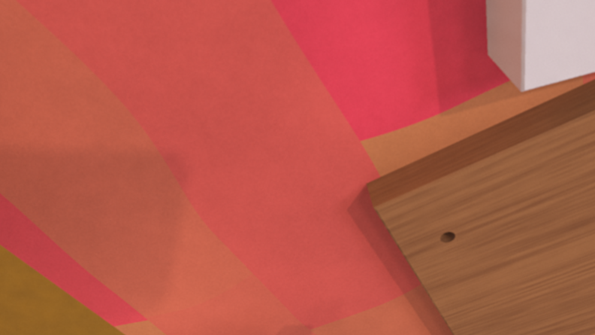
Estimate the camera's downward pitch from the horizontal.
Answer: roughly 53°
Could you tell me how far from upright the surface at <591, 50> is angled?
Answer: roughly 90°
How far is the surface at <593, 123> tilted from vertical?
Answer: roughly 90°
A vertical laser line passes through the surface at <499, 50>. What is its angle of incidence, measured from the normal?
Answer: roughly 90°
